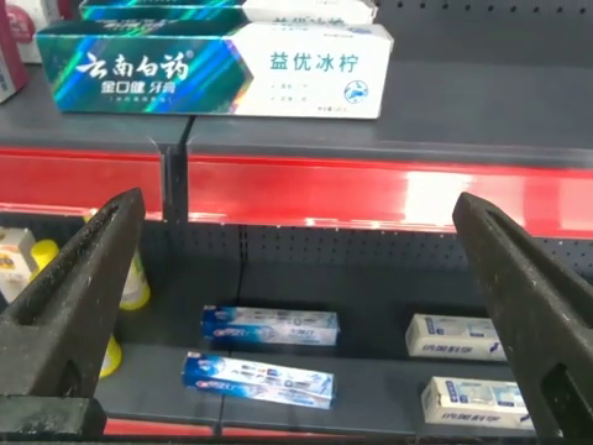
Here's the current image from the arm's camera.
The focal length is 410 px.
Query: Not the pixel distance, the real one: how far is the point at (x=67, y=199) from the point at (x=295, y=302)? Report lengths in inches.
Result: 18.3 inches
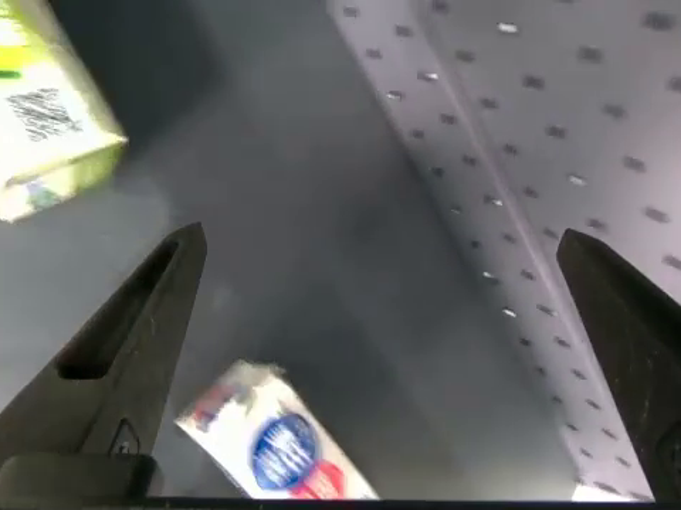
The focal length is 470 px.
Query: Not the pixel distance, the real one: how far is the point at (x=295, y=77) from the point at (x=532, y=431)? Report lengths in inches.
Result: 11.3 inches
